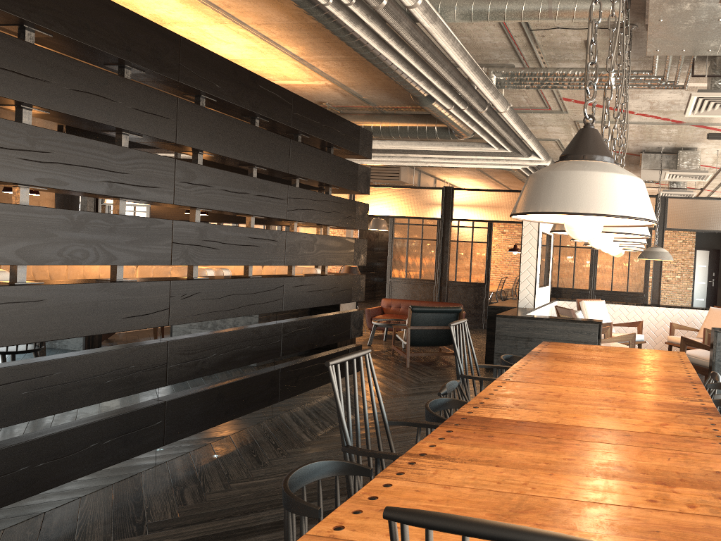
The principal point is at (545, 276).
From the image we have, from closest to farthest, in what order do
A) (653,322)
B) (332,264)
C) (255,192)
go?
(255,192) → (332,264) → (653,322)

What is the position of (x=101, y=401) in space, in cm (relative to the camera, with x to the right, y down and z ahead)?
(-249, 70, 329)

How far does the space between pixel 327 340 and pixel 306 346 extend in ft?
1.21

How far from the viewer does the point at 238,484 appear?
3554 millimetres

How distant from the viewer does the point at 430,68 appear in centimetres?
413

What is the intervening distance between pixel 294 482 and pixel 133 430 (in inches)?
92.7

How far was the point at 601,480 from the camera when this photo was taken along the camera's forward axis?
1.80 meters

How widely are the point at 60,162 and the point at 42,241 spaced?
0.41 meters

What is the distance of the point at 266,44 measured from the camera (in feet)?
15.8

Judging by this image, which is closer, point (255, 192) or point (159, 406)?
point (159, 406)

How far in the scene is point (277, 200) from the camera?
15.6ft

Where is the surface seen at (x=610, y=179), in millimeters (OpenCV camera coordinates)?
(140, -214, 1293)

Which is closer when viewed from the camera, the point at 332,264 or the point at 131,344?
the point at 131,344

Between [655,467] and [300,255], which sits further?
[300,255]

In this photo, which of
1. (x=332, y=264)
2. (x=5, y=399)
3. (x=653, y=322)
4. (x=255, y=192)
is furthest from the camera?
(x=653, y=322)

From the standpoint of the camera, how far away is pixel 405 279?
12.2 meters

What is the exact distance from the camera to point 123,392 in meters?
3.43

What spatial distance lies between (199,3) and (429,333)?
15.1 feet

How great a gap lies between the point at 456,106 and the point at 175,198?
2335mm

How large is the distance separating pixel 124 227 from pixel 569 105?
4.14 m

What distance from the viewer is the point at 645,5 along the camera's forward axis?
12.1ft

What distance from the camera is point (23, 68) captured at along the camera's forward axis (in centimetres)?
277

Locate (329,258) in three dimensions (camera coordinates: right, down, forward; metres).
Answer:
(-2.09, -0.18, 5.63)
